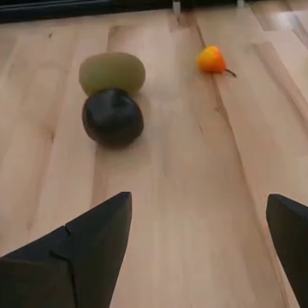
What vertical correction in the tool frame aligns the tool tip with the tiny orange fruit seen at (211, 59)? Jog 4.7 centimeters up.
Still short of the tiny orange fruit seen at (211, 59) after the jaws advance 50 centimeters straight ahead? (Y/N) N
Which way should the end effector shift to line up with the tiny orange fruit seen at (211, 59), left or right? Right, as far as I can tell.
